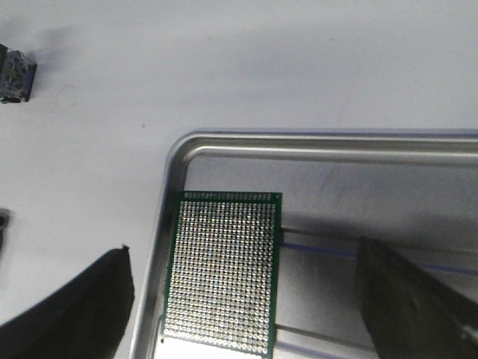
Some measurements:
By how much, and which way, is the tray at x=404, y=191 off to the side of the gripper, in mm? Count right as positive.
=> 72
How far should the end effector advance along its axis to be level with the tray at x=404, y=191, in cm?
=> 5.5
